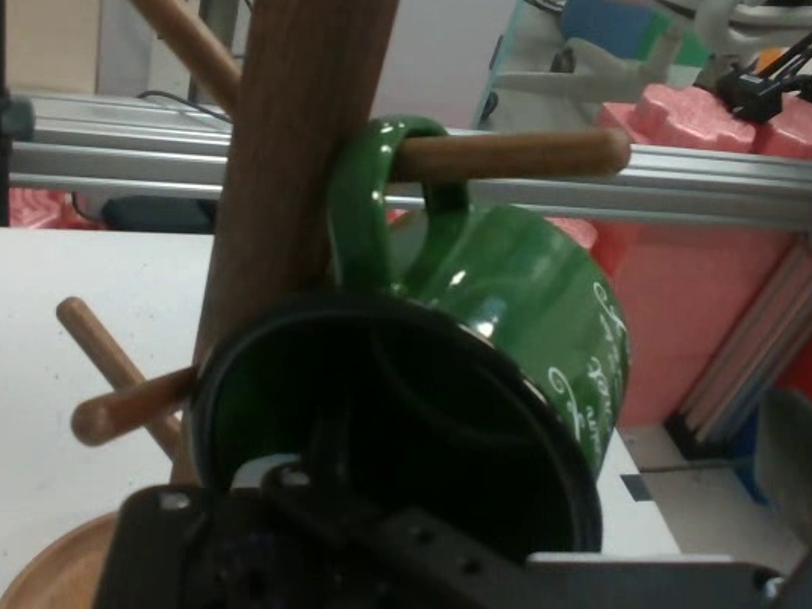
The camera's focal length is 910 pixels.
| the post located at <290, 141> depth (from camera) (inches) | 7.7 |
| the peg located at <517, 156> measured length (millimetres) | 49 |
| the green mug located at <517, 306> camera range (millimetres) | 189 |
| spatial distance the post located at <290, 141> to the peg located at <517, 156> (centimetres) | 4.9 |
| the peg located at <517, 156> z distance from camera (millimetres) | 179 |
